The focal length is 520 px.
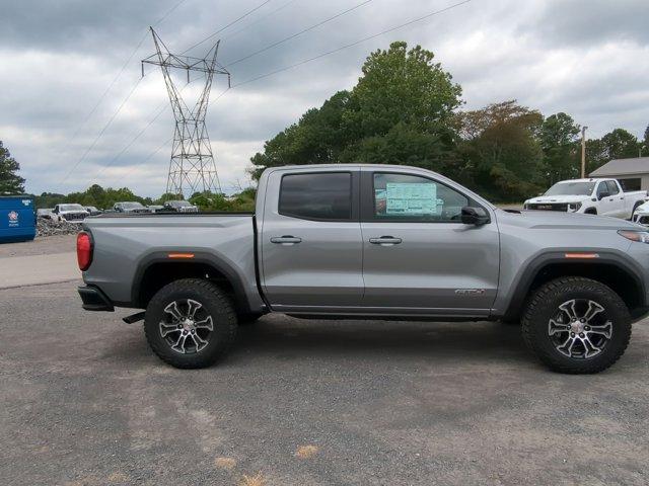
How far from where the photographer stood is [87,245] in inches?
192

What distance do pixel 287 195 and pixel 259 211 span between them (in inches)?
11.8

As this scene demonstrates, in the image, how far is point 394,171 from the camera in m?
4.82

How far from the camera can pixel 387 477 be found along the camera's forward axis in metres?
2.93

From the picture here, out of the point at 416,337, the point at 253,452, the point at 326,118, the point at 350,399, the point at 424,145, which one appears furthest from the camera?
the point at 326,118

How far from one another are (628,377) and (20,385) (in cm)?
517

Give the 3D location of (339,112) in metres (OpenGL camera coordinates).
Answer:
(1.68, 14.85, -59.59)

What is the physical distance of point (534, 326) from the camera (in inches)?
175

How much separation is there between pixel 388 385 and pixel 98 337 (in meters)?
3.55

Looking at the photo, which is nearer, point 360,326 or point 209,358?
point 209,358

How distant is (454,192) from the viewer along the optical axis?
185 inches

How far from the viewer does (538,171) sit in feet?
177

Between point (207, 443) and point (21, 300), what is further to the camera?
point (21, 300)

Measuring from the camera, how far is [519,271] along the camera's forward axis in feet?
14.6

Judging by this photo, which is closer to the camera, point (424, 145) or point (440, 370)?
point (440, 370)

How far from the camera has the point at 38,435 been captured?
3.51m

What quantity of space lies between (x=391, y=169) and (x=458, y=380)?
77.0 inches

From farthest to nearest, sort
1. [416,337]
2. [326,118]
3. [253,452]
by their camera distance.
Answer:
1. [326,118]
2. [416,337]
3. [253,452]

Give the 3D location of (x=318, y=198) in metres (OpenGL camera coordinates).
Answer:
(-0.05, 0.41, -4.83)

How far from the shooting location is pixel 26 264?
1298cm

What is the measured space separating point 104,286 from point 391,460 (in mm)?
3143

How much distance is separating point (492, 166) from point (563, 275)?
48416 millimetres

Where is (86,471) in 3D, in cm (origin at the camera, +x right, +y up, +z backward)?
(-138, -133, -304)
